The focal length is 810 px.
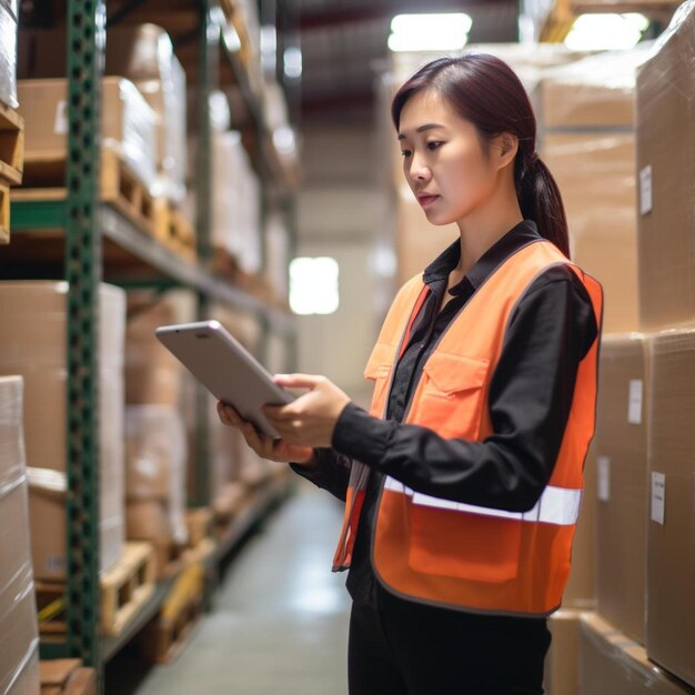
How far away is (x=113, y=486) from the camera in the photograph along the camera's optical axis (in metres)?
3.20

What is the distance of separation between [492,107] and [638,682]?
1548 millimetres

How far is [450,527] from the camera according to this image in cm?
142

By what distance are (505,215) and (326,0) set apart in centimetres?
900

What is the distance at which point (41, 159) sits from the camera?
2.85m

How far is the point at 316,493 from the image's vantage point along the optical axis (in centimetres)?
1021

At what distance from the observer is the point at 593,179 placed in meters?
3.05

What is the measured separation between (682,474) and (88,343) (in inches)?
75.2

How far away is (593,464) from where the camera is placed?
2885 millimetres

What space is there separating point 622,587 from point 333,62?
10649mm

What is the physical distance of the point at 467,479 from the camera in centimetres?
130

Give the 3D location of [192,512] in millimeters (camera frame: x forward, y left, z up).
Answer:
(4906, 942, -1003)

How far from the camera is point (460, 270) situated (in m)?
1.69

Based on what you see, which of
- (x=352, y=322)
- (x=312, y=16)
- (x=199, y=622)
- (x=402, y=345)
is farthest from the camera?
(x=352, y=322)

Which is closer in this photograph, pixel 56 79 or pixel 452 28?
pixel 56 79

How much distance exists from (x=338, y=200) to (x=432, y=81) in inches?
444

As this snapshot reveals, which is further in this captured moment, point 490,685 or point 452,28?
point 452,28

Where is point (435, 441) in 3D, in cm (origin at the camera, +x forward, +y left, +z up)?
(132, -14, -15)

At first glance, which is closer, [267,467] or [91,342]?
[91,342]

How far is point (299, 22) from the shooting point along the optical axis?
986 cm

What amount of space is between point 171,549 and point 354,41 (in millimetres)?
8671

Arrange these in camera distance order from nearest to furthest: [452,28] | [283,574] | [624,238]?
1. [624,238]
2. [283,574]
3. [452,28]

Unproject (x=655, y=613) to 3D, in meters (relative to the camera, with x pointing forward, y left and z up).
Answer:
(2.08, -0.79, -0.69)
